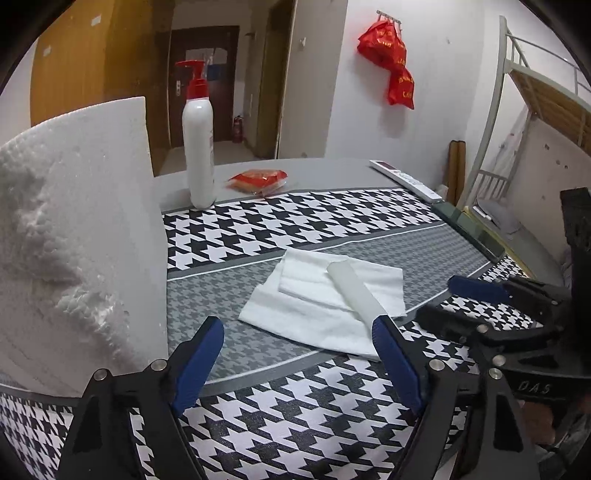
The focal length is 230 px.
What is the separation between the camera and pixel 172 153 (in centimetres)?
274.0

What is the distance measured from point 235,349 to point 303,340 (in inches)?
1.99

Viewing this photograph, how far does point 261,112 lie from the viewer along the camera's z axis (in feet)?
7.38

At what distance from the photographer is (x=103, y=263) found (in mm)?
70

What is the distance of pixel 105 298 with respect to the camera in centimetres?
6.7

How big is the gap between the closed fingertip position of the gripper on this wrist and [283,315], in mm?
43

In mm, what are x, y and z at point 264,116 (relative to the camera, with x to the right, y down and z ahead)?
(-387, -1649, 2291)

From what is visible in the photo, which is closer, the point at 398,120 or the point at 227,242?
the point at 227,242

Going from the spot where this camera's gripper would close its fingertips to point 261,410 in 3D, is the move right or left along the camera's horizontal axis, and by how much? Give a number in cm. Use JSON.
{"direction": "left", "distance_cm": 2.3}

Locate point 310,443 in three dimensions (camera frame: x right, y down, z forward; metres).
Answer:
(0.008, 0.115, 0.106)

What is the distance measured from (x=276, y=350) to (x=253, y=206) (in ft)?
0.66

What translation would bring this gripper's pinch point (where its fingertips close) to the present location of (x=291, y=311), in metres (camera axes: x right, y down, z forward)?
(-0.004, 0.007, 0.044)

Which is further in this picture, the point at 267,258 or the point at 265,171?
the point at 265,171

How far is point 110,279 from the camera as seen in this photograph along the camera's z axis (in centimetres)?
7.5

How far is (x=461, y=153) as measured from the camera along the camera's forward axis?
161.7cm

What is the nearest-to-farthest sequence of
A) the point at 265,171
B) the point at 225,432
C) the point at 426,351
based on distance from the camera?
1. the point at 225,432
2. the point at 426,351
3. the point at 265,171

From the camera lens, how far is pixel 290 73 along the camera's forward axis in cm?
139.8

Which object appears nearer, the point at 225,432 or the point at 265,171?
the point at 225,432

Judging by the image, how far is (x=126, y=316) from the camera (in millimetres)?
84

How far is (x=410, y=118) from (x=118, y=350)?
1849 millimetres

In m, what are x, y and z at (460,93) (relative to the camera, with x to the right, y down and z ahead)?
(1.460, -1.460, 1.225)

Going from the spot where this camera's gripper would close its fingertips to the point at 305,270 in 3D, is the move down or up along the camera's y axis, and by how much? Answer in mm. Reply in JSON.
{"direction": "up", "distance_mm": 22}

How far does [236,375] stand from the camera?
5.39 inches

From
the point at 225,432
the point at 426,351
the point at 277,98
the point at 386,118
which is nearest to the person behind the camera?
the point at 225,432

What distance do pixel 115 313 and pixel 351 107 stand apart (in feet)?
4.72

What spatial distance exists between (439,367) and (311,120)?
1.58m

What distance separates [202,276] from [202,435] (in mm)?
139
